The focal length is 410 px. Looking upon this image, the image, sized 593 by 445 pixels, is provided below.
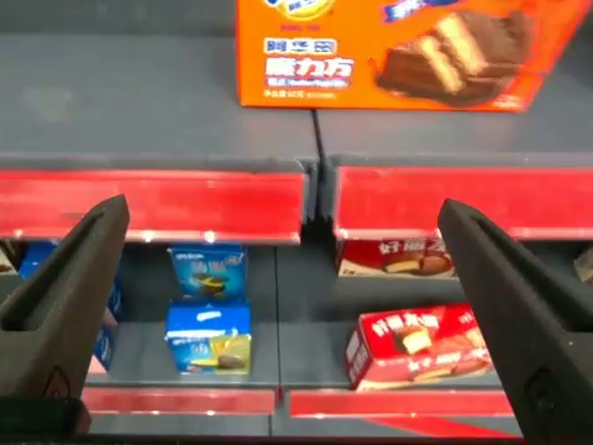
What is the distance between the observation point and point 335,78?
240 mm

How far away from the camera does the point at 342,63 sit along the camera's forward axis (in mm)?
234

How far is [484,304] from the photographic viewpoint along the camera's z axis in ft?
0.344

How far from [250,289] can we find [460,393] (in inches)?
13.13

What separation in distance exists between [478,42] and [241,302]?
36.7cm

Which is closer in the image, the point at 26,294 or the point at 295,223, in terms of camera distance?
the point at 26,294

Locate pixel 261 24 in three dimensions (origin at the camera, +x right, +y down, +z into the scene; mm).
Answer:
(-19, -104, 211)

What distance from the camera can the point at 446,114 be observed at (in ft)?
0.862

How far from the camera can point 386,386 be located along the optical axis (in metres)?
0.560

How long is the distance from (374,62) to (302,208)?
0.305 ft

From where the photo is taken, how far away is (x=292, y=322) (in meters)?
0.620

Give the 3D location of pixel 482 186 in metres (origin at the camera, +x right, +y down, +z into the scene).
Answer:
(0.103, -0.021, 0.238)

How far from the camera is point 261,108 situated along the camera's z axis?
0.834 ft

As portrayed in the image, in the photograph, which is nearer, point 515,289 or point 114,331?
point 515,289

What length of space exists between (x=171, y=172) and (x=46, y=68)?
0.474 ft

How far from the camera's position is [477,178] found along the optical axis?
0.235m

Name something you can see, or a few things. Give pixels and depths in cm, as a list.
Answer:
- orange box (407,51): 23.2 cm

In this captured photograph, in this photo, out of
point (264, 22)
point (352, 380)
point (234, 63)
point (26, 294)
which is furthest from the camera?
point (352, 380)
